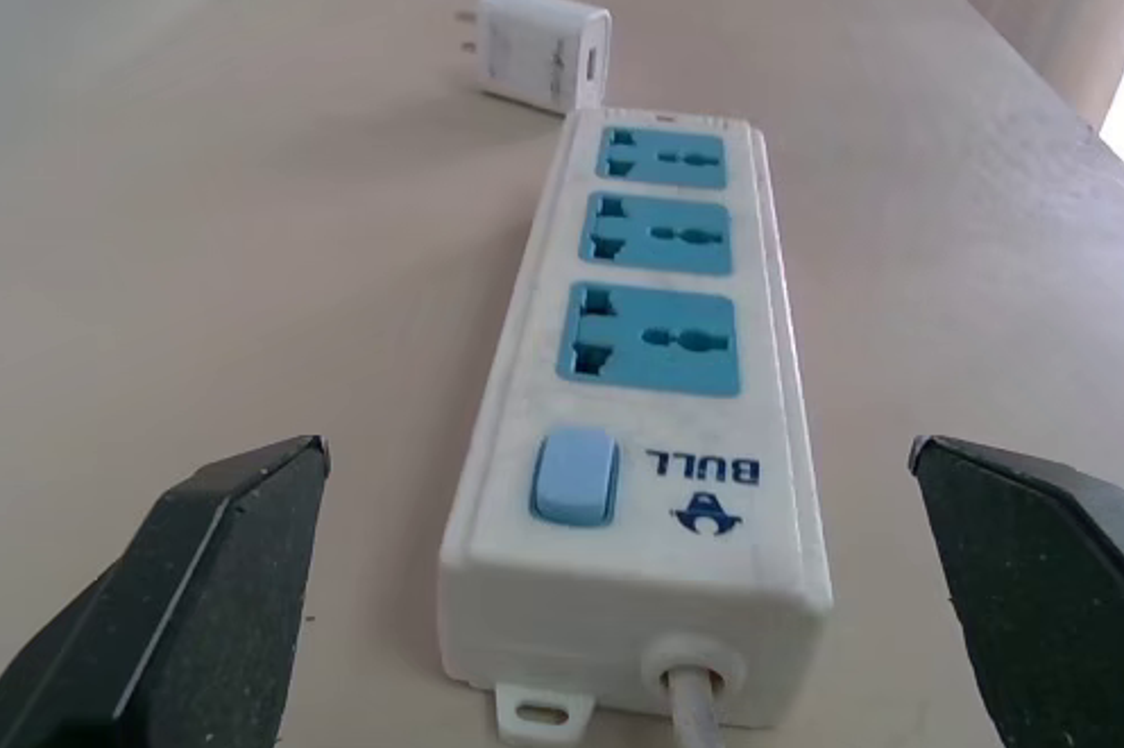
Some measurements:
i need the depth for the power strip
Give it in m.
Approx. 0.145 metres
Judging by the image, how wide do you think the blue switch button is? Give it in m.
Approx. 0.012 metres
